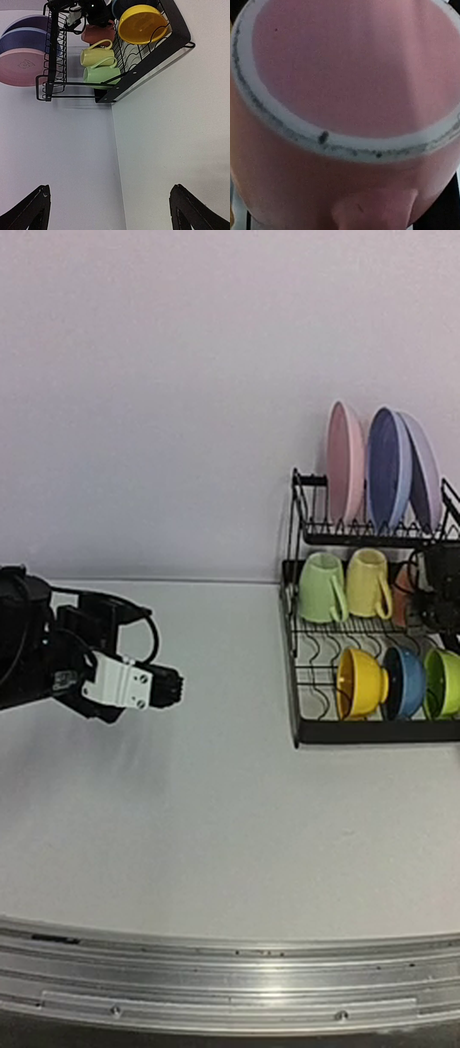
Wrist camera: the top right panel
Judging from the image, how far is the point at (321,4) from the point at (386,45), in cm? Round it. I get 2 cm.
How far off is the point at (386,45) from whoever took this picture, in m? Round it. It's 0.06 m away.
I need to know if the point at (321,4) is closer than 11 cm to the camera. yep
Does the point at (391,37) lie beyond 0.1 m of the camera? nope
